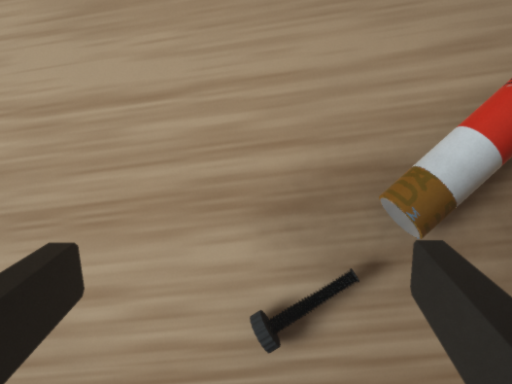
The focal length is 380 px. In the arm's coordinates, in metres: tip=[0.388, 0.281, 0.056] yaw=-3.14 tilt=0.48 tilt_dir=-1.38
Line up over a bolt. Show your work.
Bolt: at (272, 326)
Where the gripper would land: (268, 265)
Offset right in the image: about 0.003 m
Offset up in the image: about -0.021 m
Image right, in the arm's axes = (cos(yaw), sin(yaw)) = (cos(-3.14), sin(-3.14)) = (-1.000, -0.002)
Image up, in the arm's axes = (-sin(yaw), cos(yaw)) = (0.002, -1.000)
Move = offset right * image right + offset up * image up = 0.003 * (-1.000, -0.002) + (-0.021) * (0.002, -1.000) = (-0.003, 0.021) m
Goal = tip + move = (0.388, 0.281) + (-0.003, 0.021) = (0.385, 0.302) m
Length of the move = sqrt((-0.003)^2 + 0.021^2) = 0.021 m
Lined up already (within 0.02 m)? 0.021 >= 0.02, so no
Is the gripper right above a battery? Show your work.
Battery: at (471, 153)
Where the gripper would land: (268, 265)
Offset right in the image: about 0.073 m
Offset up in the image: about 0.037 m
Image right, in the arm's axes = (cos(yaw), sin(yaw)) = (cos(-3.14), sin(-3.14)) = (-1.000, -0.002)
Image up, in the arm's axes = (-sin(yaw), cos(yaw)) = (0.002, -1.000)
Move = offset right * image right + offset up * image up = 0.073 * (-1.000, -0.002) + 0.037 * (0.002, -1.000) = (-0.073, -0.037) m
Goal = tip + move = (0.388, 0.281) + (-0.073, -0.037) = (0.315, 0.244) m
Length of the move = sqrt((-0.073)^2 + (-0.037)^2) = 0.082 m
Lined up (within 0.02 m)? 0.082 >= 0.02, so no
